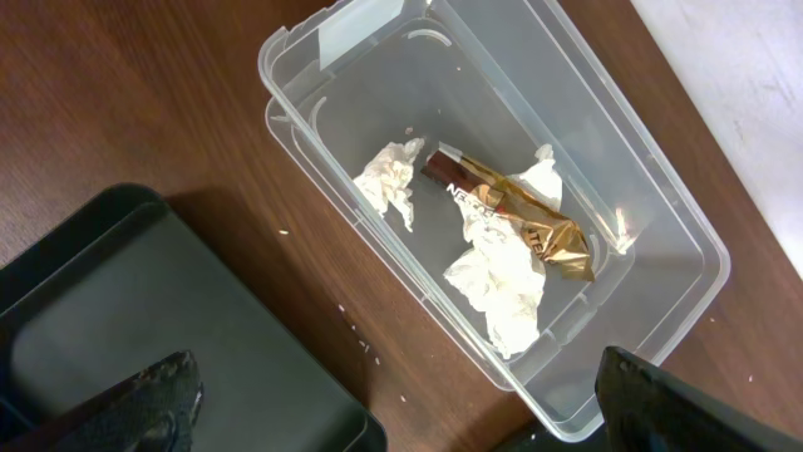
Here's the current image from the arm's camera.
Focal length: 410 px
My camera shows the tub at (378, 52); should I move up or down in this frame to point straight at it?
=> Up.
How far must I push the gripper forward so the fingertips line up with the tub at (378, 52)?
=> ~30.9 cm.
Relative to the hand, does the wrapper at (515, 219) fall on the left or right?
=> Right.
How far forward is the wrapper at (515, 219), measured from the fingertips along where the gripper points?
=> ~22.7 cm.
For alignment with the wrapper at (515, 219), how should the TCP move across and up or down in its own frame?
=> Right 9.0 cm, down 6.6 cm.
